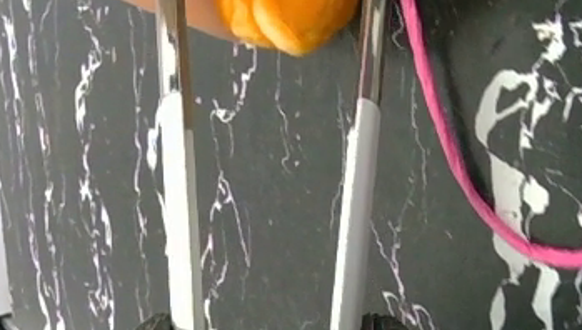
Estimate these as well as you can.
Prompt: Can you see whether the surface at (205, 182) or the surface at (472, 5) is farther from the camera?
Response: the surface at (205, 182)

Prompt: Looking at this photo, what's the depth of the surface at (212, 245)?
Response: 31.4 centimeters

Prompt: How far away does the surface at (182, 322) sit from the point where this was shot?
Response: 13.7 centimeters

